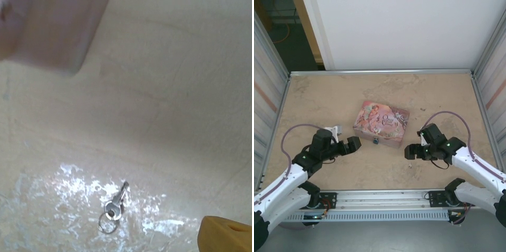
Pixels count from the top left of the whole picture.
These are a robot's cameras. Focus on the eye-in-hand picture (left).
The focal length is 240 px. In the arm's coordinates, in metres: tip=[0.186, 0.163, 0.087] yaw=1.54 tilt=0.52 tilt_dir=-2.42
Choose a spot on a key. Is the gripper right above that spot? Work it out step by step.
Key: pixel (115, 206)
Going straight down, the gripper lands at: (137, 180)
Offset right in the image ~ -0.016 m
Offset up in the image ~ -0.022 m
Image right, in the arm's axes = (cos(yaw), sin(yaw)) = (cos(1.54), sin(1.54)) = (0.031, 1.000)
Image up, in the arm's axes = (-sin(yaw), cos(yaw)) = (-1.000, 0.031)
Move = offset right * image right + offset up * image up = -0.016 * (0.031, 1.000) + (-0.022) * (-1.000, 0.031) = (0.022, -0.017) m
Target = tip + move = (0.186, 0.163) + (0.022, -0.017) = (0.208, 0.146) m
Distance to move = sqrt(0.022**2 + (-0.017)**2) = 0.028 m
Lined up (within 0.02 m)? 0.028 >= 0.02, so no
